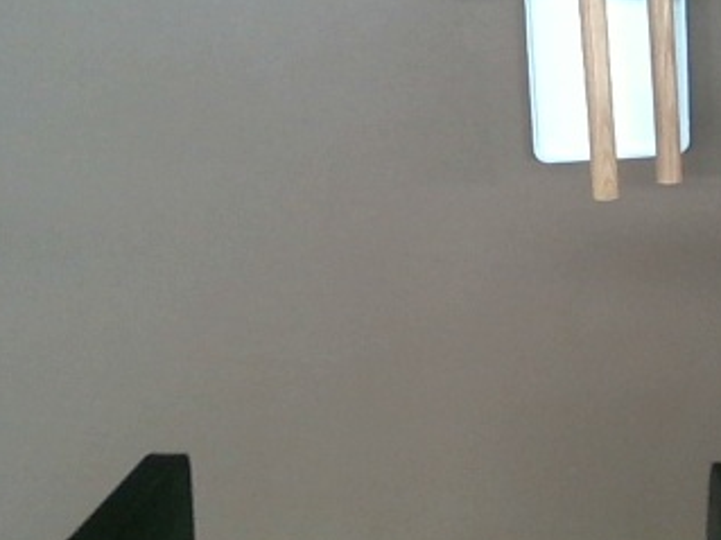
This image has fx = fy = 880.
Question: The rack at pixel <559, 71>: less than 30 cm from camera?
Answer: no

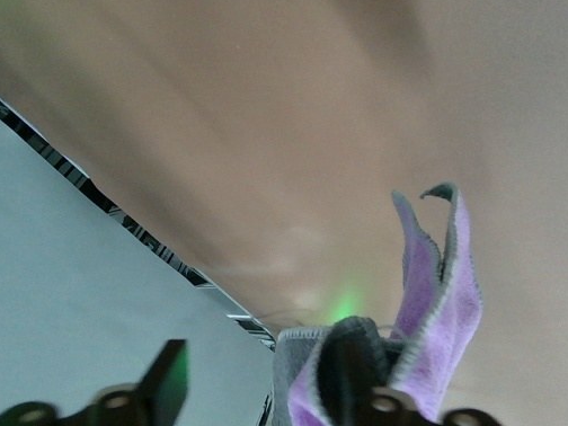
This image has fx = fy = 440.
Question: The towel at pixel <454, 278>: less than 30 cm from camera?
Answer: yes

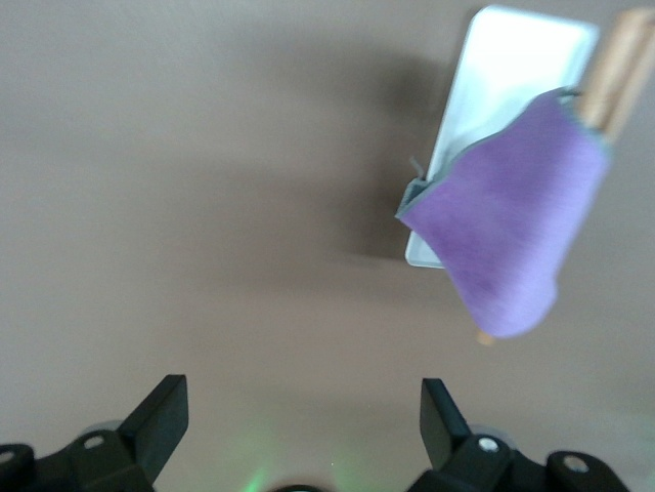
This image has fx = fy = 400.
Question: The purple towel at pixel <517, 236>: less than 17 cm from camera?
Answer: no

